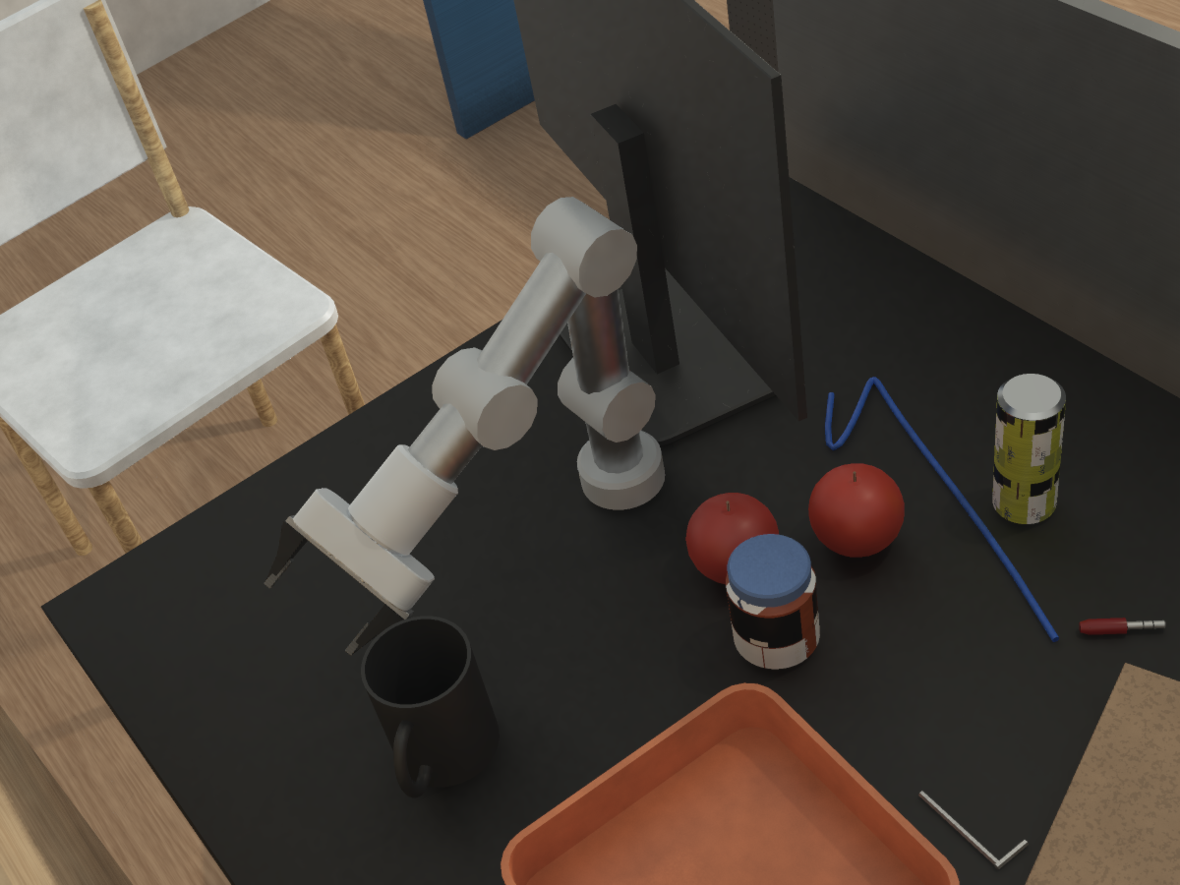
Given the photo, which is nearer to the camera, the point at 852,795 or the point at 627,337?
the point at 852,795

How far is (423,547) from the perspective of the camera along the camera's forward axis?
139.9 cm

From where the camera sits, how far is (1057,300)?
4.996 feet

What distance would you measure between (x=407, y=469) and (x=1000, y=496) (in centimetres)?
49.8

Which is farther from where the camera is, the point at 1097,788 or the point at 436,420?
the point at 436,420

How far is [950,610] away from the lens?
4.135 feet

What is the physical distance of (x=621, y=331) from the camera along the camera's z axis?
1282 mm

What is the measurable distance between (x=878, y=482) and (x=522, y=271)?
1688mm

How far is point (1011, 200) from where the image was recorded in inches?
58.94

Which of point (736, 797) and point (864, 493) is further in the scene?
point (864, 493)

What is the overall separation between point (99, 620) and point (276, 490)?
0.202m

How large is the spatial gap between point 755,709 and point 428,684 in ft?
0.879

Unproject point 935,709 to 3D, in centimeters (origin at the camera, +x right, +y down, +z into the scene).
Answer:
(26.8, 20.7, 119.7)

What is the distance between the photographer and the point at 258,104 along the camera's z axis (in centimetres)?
344.7

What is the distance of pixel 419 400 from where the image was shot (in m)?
1.537

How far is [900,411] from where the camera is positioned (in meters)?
1.425

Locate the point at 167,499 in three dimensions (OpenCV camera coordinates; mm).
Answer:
(-714, 96, 2606)
